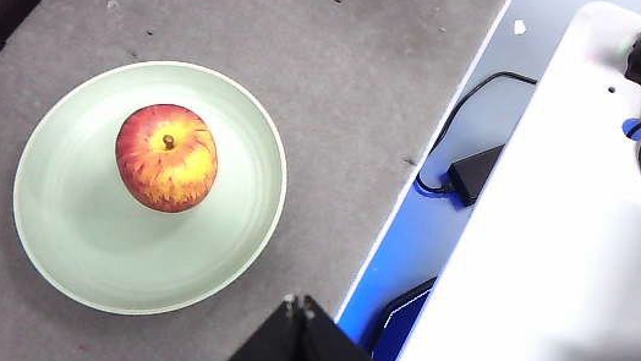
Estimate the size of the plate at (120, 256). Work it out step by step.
Physical size ≈ 19.6 cm
Edge pixels: (14, 187), (285, 187)
Size in pixels = 285 − 14 = 271 px
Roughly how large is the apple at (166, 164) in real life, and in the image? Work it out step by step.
Physical size ≈ 7.4 cm
Edge pixels: (166, 104), (166, 211)
Size in pixels = 211 − 104 = 107 px
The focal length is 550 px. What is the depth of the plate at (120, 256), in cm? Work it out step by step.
Depth = focal length × physical size ÷ size in pixels = 550 × 19.6 ÷ 271 = 39.8 cm
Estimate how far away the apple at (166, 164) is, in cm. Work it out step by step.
Depth = focal length × physical size ÷ size in pixels = 550 × 7.4 ÷ 107 = 38.0 cm
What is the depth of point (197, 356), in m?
0.40
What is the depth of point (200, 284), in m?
0.40
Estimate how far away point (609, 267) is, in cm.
40.8
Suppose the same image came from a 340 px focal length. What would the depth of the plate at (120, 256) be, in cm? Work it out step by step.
Depth = focal length × physical size ÷ size in pixels = 340 × 19.6 ÷ 271 = 24.6 cm
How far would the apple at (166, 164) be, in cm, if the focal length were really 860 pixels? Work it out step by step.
Depth = focal length × physical size ÷ size in pixels = 860 × 7.4 ÷ 107 = 59.5 cm
